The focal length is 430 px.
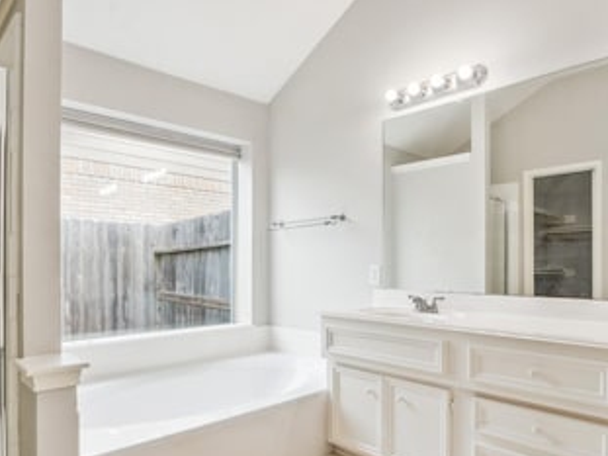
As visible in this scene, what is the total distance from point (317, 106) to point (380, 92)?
0.49m

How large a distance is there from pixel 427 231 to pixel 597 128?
0.89 metres

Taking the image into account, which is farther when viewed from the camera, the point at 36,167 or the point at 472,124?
the point at 472,124

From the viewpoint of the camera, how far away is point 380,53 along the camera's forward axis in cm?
271

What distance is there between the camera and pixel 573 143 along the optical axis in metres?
1.98

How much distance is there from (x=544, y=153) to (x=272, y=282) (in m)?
1.93

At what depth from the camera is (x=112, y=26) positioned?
242 cm

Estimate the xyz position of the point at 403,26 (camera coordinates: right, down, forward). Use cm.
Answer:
(57, -114, 260)

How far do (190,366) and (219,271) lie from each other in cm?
76

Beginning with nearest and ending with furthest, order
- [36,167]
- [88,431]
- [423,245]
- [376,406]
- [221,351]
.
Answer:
[36,167] → [88,431] → [376,406] → [423,245] → [221,351]

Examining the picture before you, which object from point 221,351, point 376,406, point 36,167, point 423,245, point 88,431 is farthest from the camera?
point 221,351

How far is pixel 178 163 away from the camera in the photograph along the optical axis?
3.01 meters

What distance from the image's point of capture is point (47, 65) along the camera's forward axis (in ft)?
4.83

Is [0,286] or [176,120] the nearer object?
[0,286]

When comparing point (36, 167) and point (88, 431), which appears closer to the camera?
point (36, 167)

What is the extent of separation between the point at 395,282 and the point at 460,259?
1.34ft

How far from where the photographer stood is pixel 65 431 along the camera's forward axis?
1.33m

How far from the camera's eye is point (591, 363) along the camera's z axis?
1.45 metres

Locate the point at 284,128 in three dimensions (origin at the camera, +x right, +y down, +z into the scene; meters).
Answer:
(-0.15, -0.70, 3.21)

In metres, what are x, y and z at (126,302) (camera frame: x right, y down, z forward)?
(-1.14, 0.49, 2.71)

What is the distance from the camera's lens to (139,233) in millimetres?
2793

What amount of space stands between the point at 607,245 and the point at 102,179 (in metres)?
2.65

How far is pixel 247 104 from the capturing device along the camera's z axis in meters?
3.23
